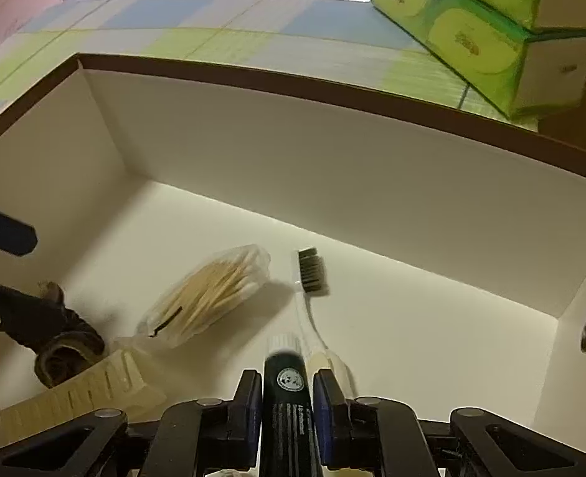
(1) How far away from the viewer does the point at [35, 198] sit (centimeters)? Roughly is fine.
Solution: 28 centimetres
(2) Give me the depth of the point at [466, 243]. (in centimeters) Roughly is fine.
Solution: 23 centimetres
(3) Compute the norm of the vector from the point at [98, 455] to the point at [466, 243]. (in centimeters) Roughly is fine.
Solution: 21 centimetres
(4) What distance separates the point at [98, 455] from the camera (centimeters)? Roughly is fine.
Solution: 7 centimetres
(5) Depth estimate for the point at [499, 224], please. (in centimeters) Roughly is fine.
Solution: 21 centimetres
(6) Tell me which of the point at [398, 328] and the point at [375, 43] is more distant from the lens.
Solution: the point at [375, 43]
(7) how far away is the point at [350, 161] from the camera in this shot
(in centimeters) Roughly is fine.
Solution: 23 centimetres
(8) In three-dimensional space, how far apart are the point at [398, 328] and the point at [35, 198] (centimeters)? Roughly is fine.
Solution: 25 centimetres
